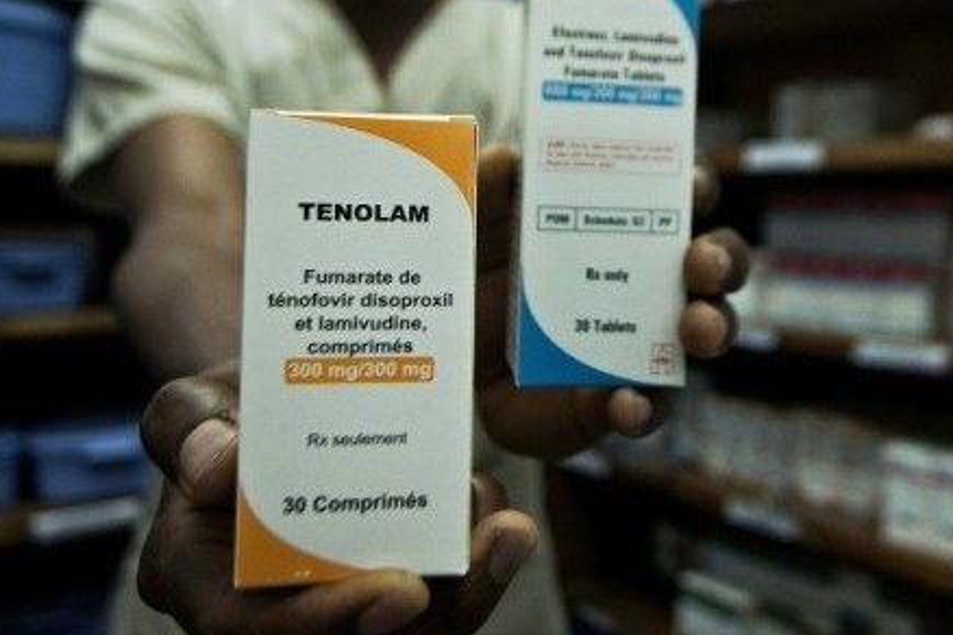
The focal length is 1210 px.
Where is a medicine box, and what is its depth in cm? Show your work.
Location: (357, 346)
Endpoints: (349, 573), (366, 116)
Span in pixels = √((366 − 349)² + (573 − 116)²) = 457 px
True span ≈ 10.1 cm
Depth = focal length × true span / span in pixels = 1210 × 10.1 / 457 = 26.7 cm
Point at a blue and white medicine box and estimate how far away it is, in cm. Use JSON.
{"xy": [605, 162], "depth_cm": 31.4}
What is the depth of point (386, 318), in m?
0.265
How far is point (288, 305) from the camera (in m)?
0.264
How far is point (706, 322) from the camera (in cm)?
31.7
